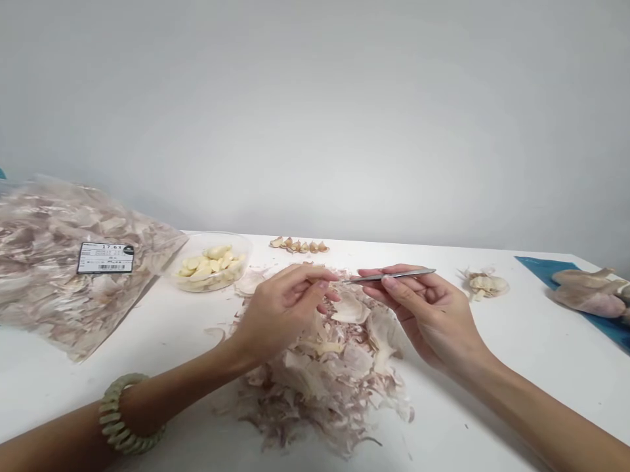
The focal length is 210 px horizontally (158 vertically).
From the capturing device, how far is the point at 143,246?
0.27 m

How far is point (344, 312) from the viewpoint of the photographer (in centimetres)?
26.1

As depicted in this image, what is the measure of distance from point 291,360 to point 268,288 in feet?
0.32

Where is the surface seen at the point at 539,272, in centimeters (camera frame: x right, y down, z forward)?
(43.6, 9.5, 42.2)

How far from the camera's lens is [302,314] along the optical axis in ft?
0.58

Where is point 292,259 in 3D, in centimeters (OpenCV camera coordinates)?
(-4.4, 6.0, 38.8)

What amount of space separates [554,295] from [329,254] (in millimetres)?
372

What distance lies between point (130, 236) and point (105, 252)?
40mm

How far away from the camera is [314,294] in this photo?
0.19 m

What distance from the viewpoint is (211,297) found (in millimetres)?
291

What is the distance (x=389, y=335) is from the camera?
0.25 m

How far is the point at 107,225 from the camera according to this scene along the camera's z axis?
245 millimetres

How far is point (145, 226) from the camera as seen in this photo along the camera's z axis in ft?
0.94

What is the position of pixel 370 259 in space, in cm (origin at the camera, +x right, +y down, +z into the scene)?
(10.9, 6.2, 41.6)

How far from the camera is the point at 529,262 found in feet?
1.49

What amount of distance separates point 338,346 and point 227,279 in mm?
181
